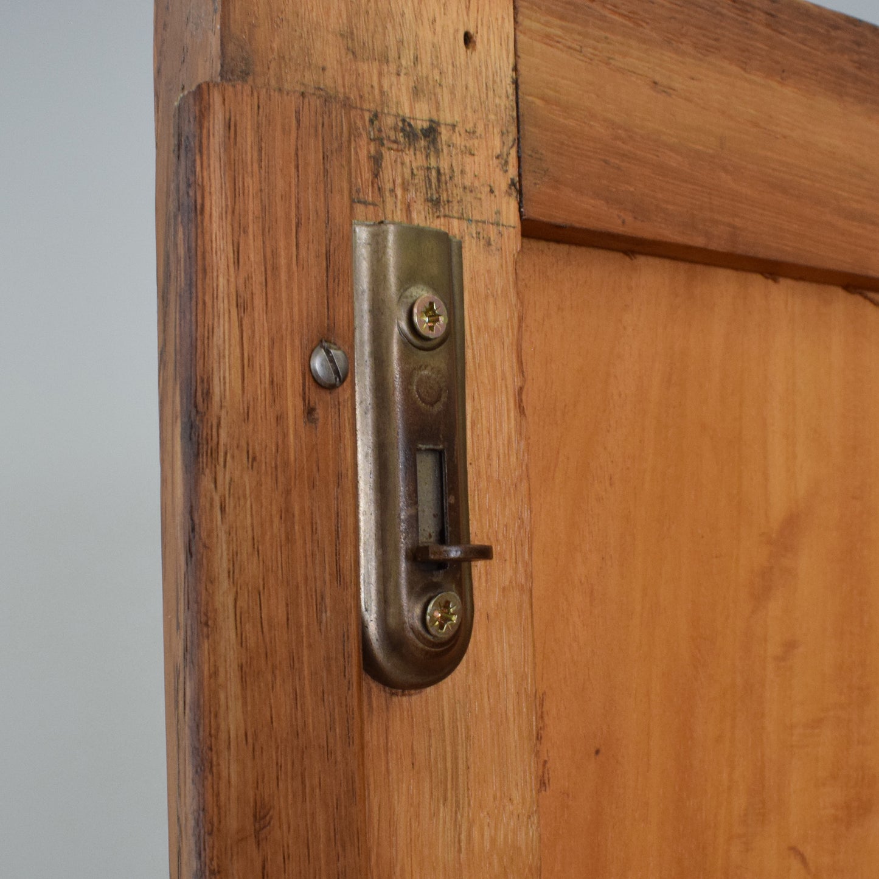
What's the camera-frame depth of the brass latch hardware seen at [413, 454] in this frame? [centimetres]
~26.6 centimetres
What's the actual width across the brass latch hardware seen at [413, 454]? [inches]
~0.8 inches
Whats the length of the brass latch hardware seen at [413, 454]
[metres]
~0.084 metres
